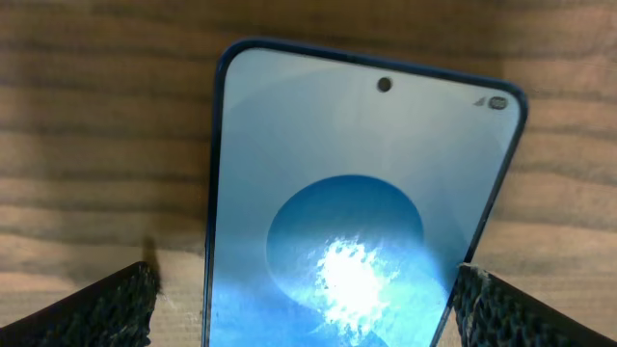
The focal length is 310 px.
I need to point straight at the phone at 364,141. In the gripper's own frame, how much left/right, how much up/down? right by 1.5 centimetres, up by 4.3 centimetres
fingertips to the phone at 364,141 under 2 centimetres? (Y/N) N
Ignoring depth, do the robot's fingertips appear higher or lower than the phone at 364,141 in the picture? lower
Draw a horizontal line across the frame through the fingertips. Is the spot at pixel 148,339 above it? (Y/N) N
